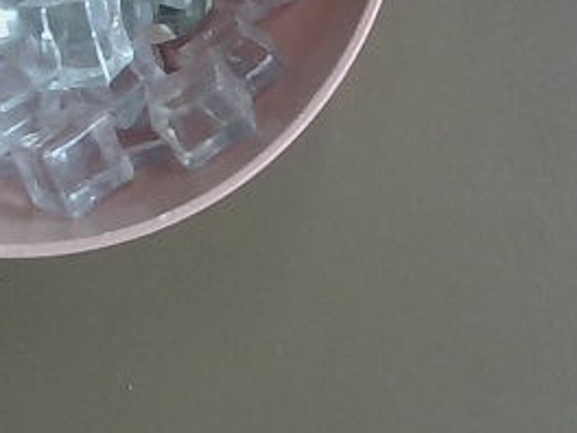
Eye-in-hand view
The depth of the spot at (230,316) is 37 centimeters.
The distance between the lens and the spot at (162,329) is 36 centimeters.
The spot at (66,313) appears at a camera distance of 36 centimeters.
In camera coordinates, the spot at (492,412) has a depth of 38 centimeters.
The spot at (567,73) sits 36 centimeters from the camera.
